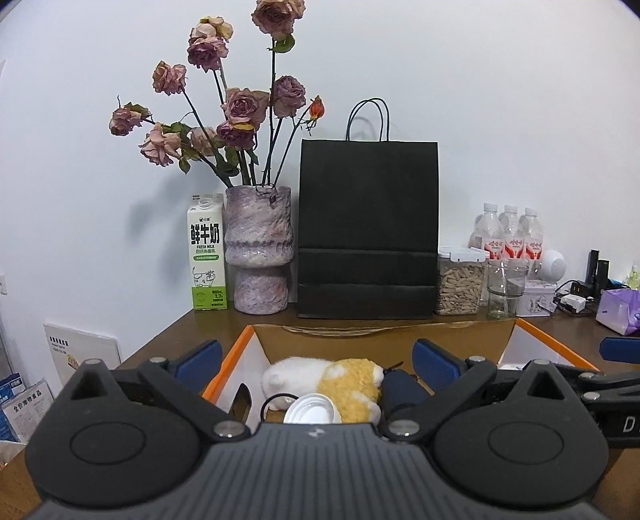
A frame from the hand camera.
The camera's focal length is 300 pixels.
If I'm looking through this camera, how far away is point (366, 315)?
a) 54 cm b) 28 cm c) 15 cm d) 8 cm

a)

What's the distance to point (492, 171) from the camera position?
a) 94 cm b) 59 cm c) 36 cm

b)

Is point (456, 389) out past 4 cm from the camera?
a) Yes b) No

a)

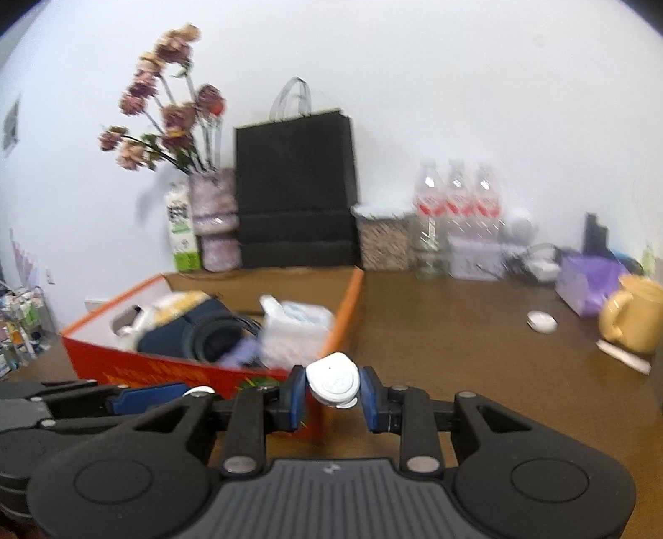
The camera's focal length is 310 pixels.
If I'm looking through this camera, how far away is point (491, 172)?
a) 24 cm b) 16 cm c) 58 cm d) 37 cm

c)

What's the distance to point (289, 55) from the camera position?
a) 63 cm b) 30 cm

a)

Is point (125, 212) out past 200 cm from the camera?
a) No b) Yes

a)

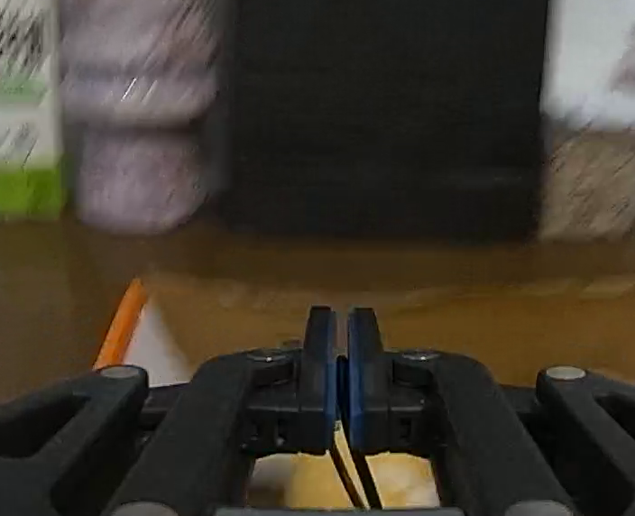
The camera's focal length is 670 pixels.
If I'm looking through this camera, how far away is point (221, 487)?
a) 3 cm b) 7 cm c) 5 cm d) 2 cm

b)

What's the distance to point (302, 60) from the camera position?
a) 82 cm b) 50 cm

b)

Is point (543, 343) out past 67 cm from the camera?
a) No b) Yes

a)

